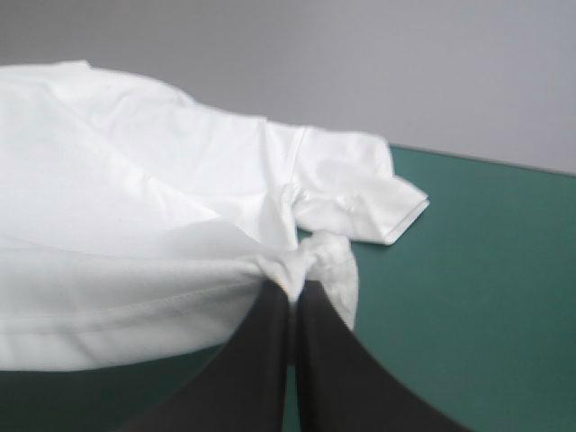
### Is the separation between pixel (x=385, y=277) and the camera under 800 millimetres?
Yes

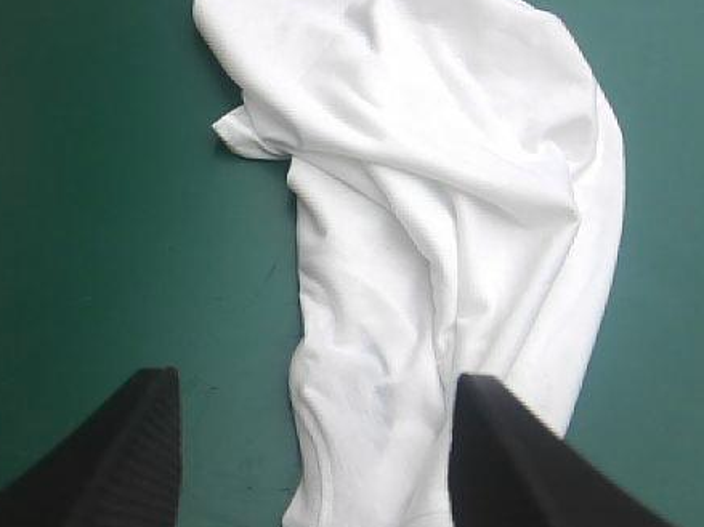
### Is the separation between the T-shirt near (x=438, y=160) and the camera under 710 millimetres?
Yes

